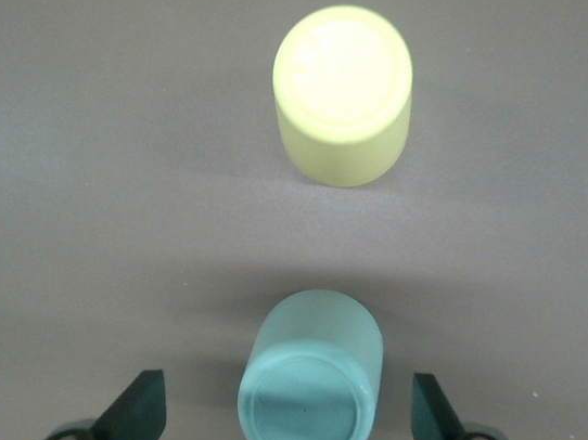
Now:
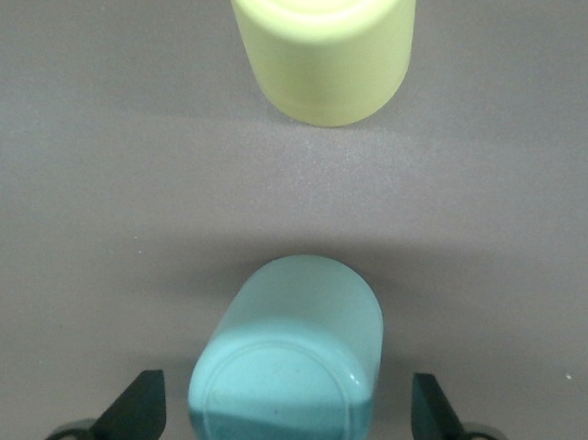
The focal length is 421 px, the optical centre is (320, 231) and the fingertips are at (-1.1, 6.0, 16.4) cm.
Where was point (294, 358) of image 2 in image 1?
[319, 370]
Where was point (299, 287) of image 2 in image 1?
[319, 316]
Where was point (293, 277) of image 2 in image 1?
[313, 308]
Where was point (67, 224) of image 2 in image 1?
[125, 260]
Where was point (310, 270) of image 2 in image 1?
[326, 302]
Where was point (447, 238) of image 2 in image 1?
[436, 278]
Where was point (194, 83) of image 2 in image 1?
[235, 150]
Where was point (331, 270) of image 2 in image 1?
[342, 302]
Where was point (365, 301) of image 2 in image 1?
[369, 328]
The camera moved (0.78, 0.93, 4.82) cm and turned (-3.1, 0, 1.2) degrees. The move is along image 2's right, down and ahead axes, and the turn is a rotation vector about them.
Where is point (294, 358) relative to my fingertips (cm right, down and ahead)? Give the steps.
In image 1: (319, 370)
Lens distortion: small
Corrected for the turn = (319, 370) rotated by (3.1, 0, -1.2) degrees = (322, 345)
Disparity in x = 322 − 294 = 28 px
Pixels from centre = 322 − 320 = 2 px
Depth = (focal length × move right − pixels from centre × move ahead) / disparity = (421 × 0.78 − 2 × 4.82) / 28 = (328.38 − 9.64) / 28 = 318.74 / 28 = 11.4 cm
Right of the camera = (x − centre x) × depth / focal length = (294 − 320) × 11.4 / 421 = -0.7 cm
Down from the camera = (y − centre y) × depth / focal length = (358 − 231) × 11.4 / 421 = 3.4 cm
From the fingertips = (right, down, depth) − fingertips = (-0.7, 3.4, 11.4) − (-1.1, 6.0, 16.4) = (0.4, -2.6, -5.0) cm
If I closed now, would that point be between the fingertips? no
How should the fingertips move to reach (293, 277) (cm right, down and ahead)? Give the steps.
In image 1: (313, 308)
Lens distortion: small
Corrected for the turn = (313, 308) rotated by (3.1, 0, -1.2) degrees = (314, 285)
Disparity in x = 314 − 293 = 21 px
Pixels from centre = 314 − 320 = -6 px
Depth = (focal length × move right − pixels from centre × move ahead) / disparity = (421 × 0.78 − (-6) × 4.82) / 21 = (328.38 − (-28.92)) / 21 = 357.3 / 21 = 17.0 cm
Right of the camera = (x − centre x) × depth / focal length = (293 − 320) × 17.0 / 421 = -1.1 cm
Down from the camera = (y − centre y) × depth / focal length = (277 − 231) × 17.0 / 421 = 1.9 cm
From the fingertips = (right, down, depth) − fingertips = (-1.1, 1.9, 17.0) − (-1.1, 6.0, 16.4) = (0.0, -4.1, 0.6) cm
If I closed now, would that point be between the fingertips? no
